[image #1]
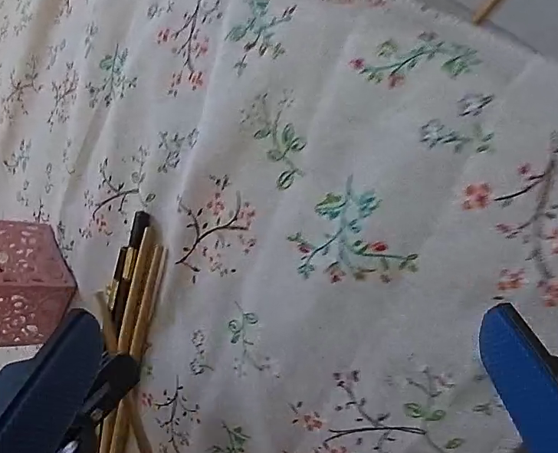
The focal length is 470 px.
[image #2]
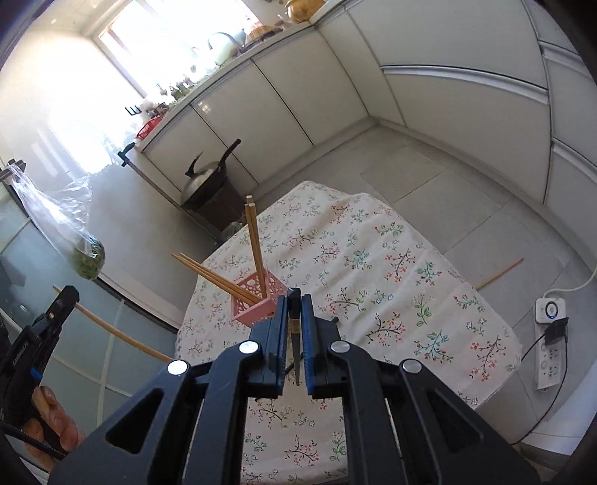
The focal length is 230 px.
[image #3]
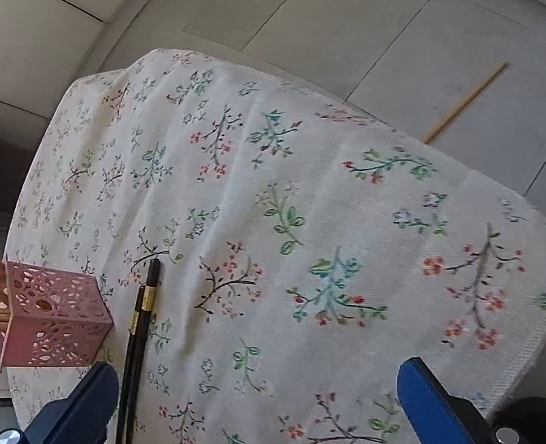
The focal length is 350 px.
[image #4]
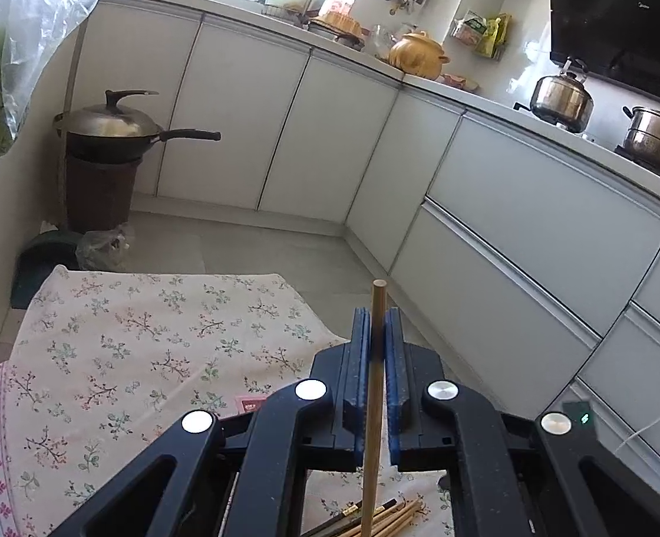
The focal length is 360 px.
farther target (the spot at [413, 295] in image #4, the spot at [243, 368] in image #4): The spot at [413, 295] in image #4
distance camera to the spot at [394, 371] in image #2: 0.069 m
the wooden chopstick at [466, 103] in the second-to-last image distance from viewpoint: 0.416 m
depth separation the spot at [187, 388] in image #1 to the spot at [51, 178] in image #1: 0.094 m
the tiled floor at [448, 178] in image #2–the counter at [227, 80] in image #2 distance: 1.133 m
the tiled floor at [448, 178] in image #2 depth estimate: 0.695 m
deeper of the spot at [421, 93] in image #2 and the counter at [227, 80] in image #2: The counter at [227, 80] in image #2
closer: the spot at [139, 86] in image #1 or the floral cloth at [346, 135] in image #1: The floral cloth at [346, 135] in image #1
